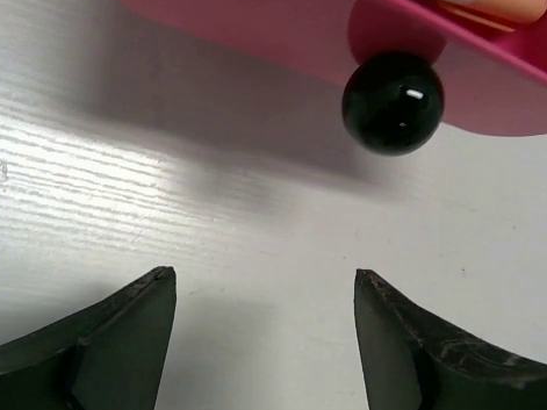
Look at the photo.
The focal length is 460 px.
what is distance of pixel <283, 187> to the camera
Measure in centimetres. Around 23 centimetres
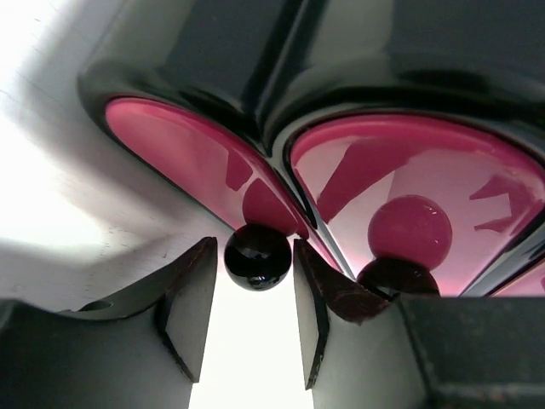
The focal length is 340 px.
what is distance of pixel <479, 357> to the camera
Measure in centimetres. Around 3 centimetres
